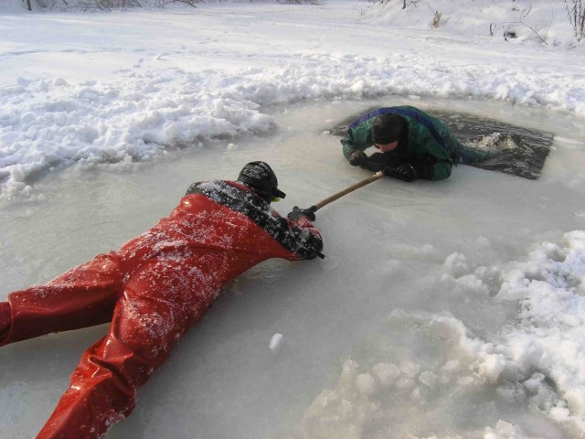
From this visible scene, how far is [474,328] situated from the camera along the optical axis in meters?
2.09

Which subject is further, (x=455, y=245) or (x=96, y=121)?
(x=96, y=121)

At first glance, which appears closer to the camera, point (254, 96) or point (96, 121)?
point (96, 121)

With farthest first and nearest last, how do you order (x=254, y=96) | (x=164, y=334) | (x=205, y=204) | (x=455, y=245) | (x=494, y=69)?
(x=494, y=69)
(x=254, y=96)
(x=455, y=245)
(x=205, y=204)
(x=164, y=334)

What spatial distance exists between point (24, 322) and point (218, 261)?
0.81 metres

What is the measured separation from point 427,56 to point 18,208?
651 centimetres

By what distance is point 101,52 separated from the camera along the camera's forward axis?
23.0ft

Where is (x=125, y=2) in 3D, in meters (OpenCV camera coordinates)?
(-5.11, -6.65, 14.33)

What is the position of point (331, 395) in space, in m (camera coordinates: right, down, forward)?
(0.15, 0.67, 1.79)

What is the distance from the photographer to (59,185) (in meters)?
3.29

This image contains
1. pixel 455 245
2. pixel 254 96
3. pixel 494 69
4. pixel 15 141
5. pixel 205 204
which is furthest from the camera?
pixel 494 69

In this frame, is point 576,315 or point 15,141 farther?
point 15,141

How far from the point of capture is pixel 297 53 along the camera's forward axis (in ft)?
24.6

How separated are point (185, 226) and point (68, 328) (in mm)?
652

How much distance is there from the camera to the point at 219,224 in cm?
221

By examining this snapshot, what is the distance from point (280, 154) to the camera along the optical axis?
12.9 feet

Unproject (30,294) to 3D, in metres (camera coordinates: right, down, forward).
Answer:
(-1.06, 0.30, 1.90)

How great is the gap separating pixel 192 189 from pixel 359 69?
4.56 meters

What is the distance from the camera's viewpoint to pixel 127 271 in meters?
1.97

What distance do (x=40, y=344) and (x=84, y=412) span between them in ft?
2.22

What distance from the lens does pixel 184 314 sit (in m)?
1.95

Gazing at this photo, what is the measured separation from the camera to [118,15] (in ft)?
40.1

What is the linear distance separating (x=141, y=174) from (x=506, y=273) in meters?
2.55
